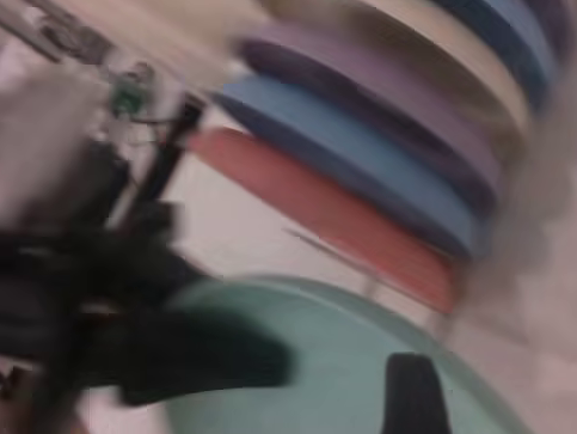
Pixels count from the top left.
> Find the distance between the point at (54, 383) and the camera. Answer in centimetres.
About 29.1 cm.
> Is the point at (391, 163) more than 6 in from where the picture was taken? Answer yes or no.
Yes.
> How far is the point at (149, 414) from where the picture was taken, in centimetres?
About 74.6 cm.
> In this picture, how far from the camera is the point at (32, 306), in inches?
About 11.3 in.
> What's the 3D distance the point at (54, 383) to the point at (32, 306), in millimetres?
About 32 mm.
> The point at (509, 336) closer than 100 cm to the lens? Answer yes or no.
Yes.
